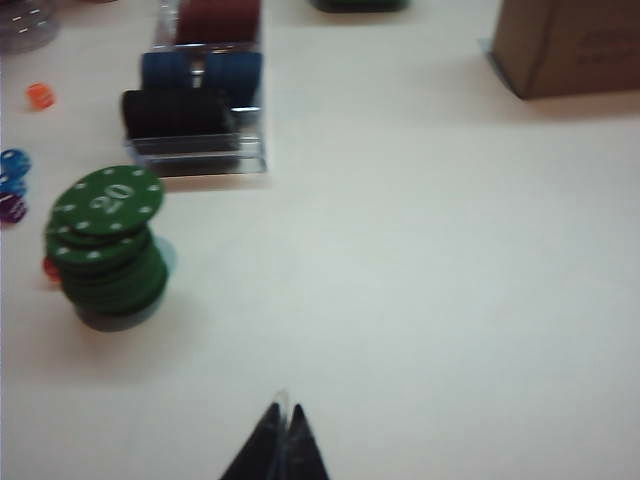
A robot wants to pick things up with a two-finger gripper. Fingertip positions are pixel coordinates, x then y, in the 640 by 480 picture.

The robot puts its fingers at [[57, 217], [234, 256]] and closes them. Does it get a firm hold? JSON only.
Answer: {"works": true}

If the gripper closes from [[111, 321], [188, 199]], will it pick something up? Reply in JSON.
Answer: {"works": true}

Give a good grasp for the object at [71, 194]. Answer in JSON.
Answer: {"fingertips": [[45, 335], [188, 186]]}

